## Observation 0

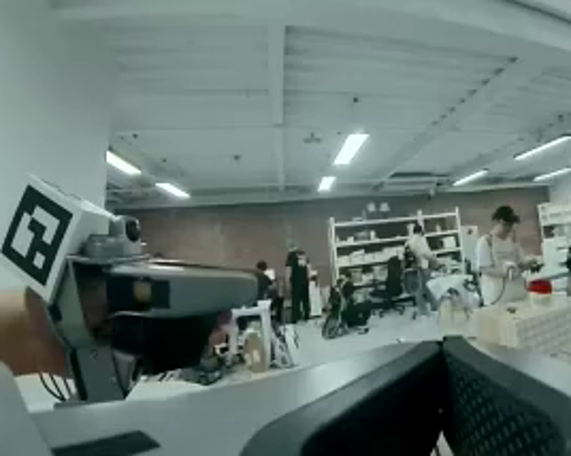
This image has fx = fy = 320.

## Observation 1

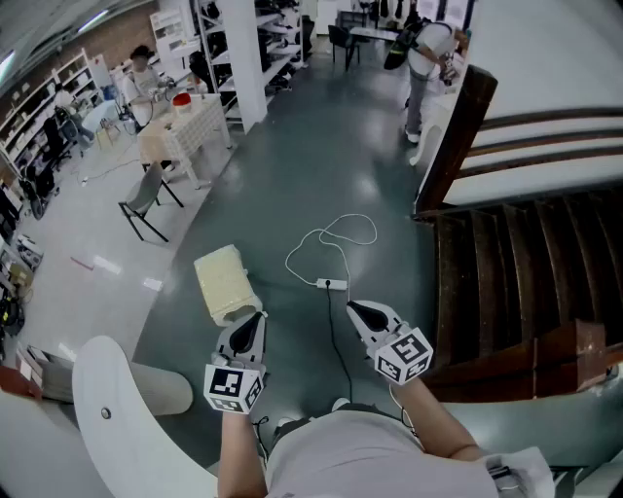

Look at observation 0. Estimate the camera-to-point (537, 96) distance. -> Approximately 2.63m
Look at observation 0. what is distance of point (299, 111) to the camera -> Approximately 3.50m
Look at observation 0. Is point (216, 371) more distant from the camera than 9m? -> No
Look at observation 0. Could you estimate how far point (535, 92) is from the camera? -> Approximately 2.55m
